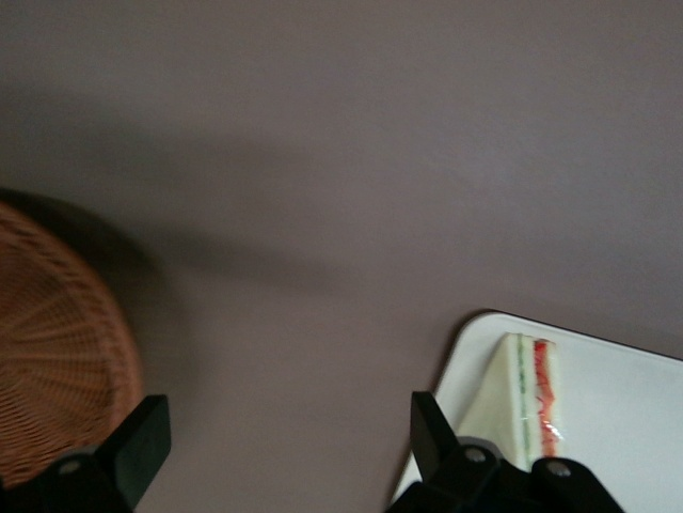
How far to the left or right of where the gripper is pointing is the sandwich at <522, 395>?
Right 16.9 centimetres.
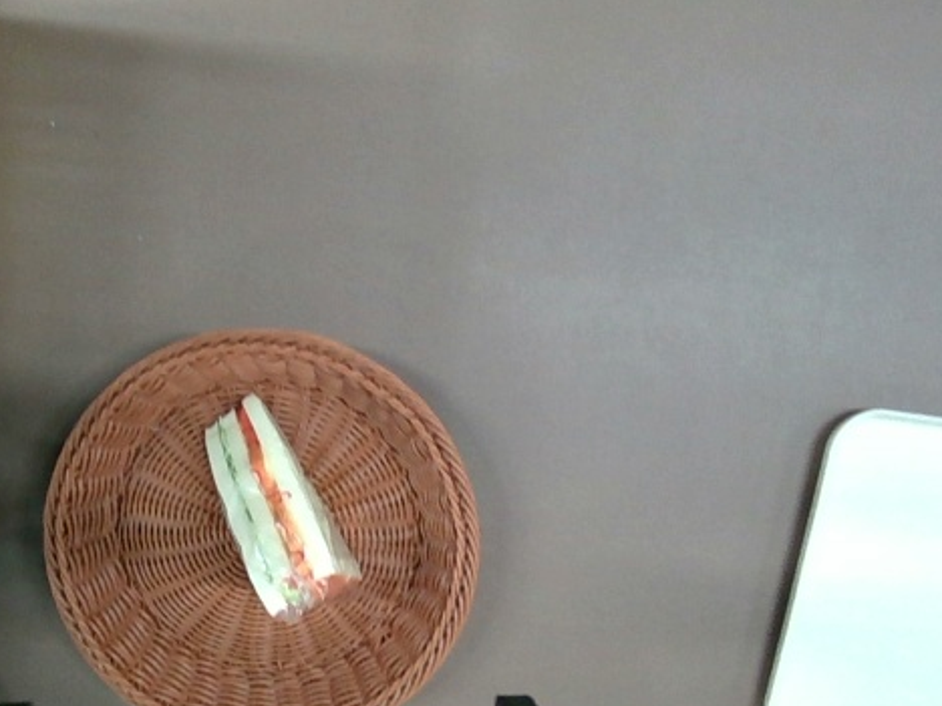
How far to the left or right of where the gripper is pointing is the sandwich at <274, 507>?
Left 4.3 centimetres.
